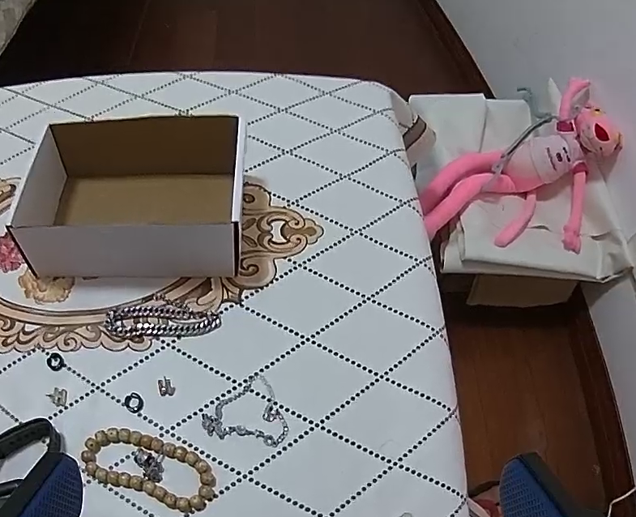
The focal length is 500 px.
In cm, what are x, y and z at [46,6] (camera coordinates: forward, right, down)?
(145.8, -95.7, -94.7)

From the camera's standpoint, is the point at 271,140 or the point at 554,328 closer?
the point at 271,140

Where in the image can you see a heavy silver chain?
(164,322)

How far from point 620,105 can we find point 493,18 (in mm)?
558

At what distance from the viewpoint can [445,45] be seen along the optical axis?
4.924 feet

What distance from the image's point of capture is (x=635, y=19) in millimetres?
668

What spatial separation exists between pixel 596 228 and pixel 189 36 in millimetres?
1215

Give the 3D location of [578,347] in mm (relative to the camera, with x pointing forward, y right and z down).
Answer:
(888, 521, 163)

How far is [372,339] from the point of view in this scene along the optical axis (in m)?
0.384

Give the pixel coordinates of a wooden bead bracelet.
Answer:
[155,491]

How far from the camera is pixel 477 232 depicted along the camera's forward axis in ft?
2.581

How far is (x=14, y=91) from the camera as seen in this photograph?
514 millimetres

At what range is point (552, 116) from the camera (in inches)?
33.02

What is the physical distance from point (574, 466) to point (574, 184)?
51.0cm

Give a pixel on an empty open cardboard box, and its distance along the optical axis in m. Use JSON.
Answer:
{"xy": [131, 205], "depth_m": 0.426}

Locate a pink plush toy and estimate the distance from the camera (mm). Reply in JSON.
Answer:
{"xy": [547, 160], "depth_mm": 818}

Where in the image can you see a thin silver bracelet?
(247, 416)

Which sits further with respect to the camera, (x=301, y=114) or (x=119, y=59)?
(x=119, y=59)

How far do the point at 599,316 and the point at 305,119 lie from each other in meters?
0.683

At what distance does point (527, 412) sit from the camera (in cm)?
82.9

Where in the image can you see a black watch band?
(10, 446)

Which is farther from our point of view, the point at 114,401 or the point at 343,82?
the point at 343,82

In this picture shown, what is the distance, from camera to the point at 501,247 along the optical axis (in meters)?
0.777
